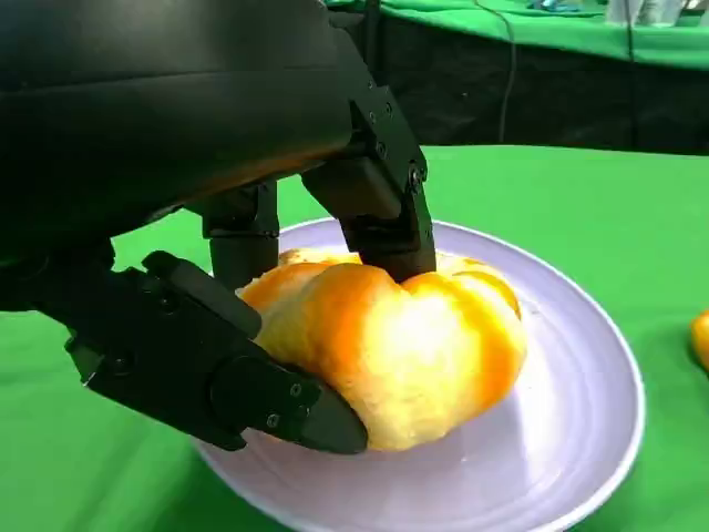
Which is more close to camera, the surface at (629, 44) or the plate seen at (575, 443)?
The plate seen at (575, 443).

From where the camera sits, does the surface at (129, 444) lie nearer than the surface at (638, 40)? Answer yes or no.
Yes.

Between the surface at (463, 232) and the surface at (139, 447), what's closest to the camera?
The surface at (139, 447).

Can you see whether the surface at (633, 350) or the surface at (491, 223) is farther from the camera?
The surface at (491, 223).

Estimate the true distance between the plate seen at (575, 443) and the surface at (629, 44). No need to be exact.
Approx. 0.72 m.

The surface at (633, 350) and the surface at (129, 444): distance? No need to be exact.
Approx. 0.23 m.

